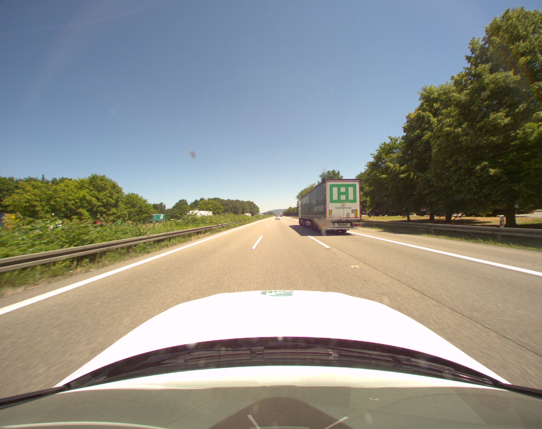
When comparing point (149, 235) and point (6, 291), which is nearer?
point (6, 291)

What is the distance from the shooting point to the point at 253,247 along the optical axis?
32.1 feet

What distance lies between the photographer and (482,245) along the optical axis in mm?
8952

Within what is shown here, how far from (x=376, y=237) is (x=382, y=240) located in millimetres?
1814

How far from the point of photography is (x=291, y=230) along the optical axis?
2019 cm

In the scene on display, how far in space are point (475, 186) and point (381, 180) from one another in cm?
1253

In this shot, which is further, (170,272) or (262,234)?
(262,234)

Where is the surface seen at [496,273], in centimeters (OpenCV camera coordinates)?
(541, 144, 495)

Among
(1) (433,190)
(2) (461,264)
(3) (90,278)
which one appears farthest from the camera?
(1) (433,190)

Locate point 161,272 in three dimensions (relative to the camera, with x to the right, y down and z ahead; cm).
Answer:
(-316, 164, 568)

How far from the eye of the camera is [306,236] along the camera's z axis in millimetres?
14580

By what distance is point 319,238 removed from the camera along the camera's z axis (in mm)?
12750

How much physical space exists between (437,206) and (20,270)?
24263 millimetres

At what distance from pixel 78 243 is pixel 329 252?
28.1ft

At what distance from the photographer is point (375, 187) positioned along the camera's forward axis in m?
28.3

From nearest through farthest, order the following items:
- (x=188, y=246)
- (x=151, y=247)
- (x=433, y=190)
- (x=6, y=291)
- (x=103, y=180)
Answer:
1. (x=6, y=291)
2. (x=151, y=247)
3. (x=188, y=246)
4. (x=433, y=190)
5. (x=103, y=180)

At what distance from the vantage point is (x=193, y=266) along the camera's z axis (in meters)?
6.33

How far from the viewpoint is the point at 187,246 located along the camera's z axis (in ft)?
34.6

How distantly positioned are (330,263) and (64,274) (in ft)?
25.0

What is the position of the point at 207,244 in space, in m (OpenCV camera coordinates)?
(-3.71, 1.72, 11.18)

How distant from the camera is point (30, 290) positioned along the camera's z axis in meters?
4.60

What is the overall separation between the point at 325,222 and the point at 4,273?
48.4ft

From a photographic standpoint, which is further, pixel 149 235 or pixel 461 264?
pixel 149 235
